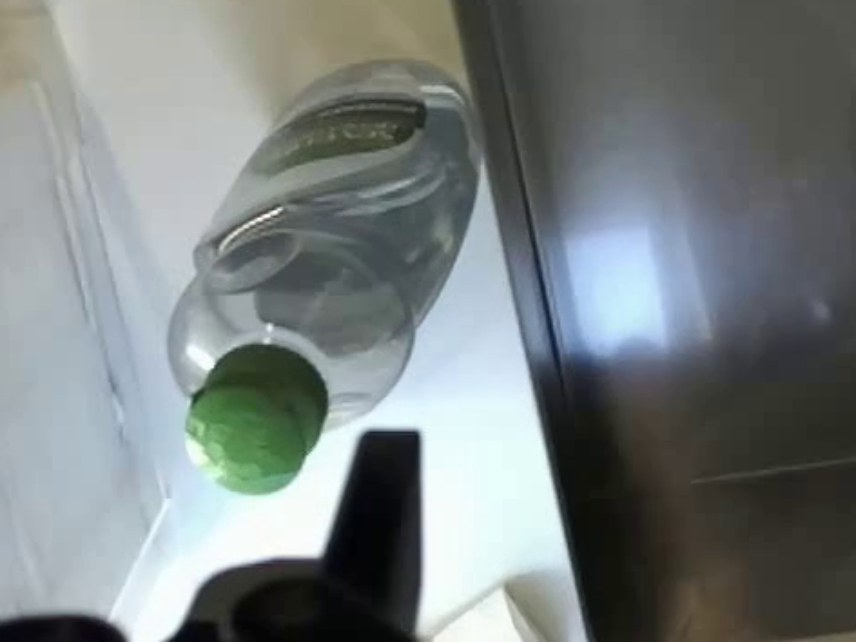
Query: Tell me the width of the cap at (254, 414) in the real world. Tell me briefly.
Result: Approximately 2.9 cm.
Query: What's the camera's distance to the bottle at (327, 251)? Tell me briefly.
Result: Close to 34.9 cm.
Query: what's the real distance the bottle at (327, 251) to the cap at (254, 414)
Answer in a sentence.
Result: It comes to 6.1 cm.
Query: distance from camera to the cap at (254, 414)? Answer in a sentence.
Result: It's 30.5 cm away.
